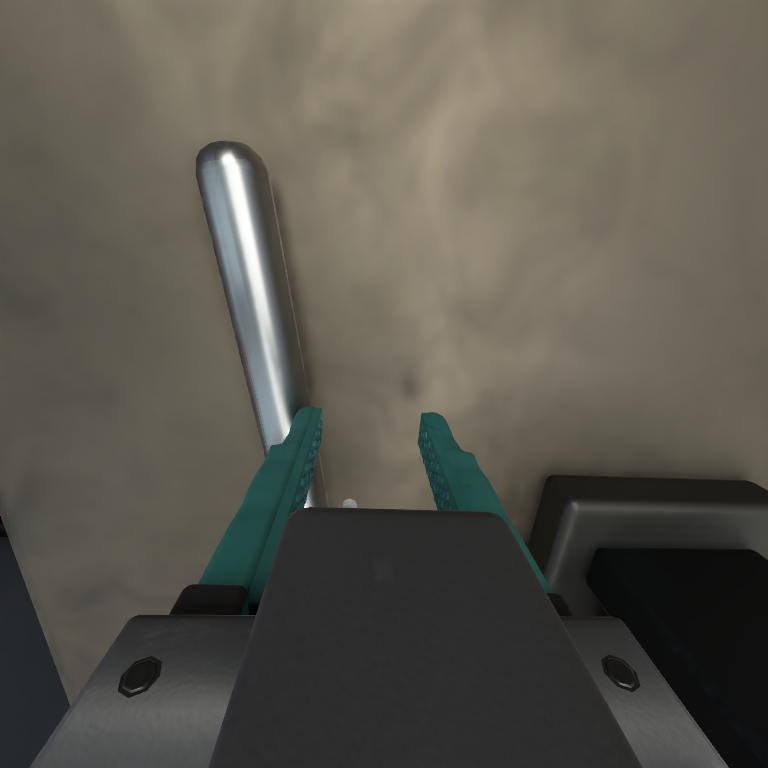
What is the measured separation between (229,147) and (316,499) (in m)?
0.159

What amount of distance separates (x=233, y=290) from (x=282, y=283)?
0.020 metres

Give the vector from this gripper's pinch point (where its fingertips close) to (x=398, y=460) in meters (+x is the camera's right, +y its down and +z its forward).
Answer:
(0.015, 0.025, 0.035)

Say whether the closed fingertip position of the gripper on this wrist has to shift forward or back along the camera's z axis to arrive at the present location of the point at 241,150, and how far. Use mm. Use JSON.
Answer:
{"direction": "back", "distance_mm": 41}

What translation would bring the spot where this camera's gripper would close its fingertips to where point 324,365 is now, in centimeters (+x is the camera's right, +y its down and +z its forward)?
(-2.5, -3.0, 1.3)

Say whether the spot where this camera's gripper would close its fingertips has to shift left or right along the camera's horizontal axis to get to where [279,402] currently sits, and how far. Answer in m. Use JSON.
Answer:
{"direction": "left", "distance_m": 0.041}

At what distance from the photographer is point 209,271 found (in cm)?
16.1

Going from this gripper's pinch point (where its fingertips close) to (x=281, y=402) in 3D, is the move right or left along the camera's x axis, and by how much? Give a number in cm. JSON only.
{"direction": "left", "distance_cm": 4.1}

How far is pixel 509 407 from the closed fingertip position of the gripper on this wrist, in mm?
82

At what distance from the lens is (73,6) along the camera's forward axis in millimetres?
127

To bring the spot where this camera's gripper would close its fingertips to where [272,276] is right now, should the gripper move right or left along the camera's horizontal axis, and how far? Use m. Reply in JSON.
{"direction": "left", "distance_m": 0.040}

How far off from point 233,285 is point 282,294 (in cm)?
1.9

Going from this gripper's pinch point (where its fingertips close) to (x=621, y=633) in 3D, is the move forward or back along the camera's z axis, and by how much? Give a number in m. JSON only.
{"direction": "back", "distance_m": 0.111}

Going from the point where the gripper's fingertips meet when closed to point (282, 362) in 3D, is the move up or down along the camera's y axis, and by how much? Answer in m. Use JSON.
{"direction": "up", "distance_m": 0.030}

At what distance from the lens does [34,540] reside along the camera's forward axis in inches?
8.11

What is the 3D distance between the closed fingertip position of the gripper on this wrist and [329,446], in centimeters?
4.1

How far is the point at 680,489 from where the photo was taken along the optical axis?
203 millimetres

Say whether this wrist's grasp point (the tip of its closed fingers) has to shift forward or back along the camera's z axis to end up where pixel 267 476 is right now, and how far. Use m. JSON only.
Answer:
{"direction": "back", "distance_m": 0.061}

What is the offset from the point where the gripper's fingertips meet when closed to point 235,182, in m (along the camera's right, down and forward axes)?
(-0.048, -0.094, -0.041)

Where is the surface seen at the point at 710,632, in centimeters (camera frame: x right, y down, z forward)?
(14.1, 10.8, 14.9)
